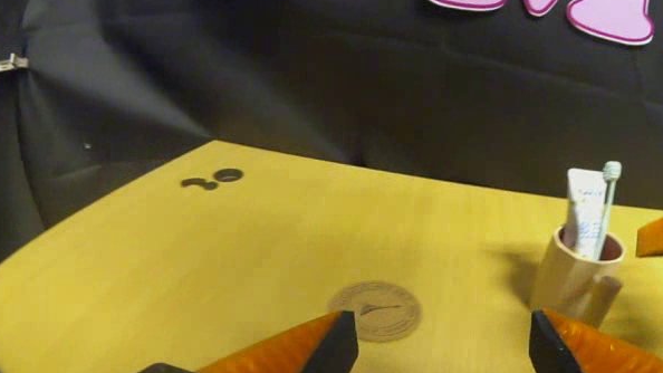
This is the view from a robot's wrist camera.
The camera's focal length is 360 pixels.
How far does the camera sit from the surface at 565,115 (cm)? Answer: ~46 centimetres
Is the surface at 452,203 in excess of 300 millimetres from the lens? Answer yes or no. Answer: yes
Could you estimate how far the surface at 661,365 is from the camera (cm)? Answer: ~6 centimetres
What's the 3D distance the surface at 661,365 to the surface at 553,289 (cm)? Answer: ~22 centimetres
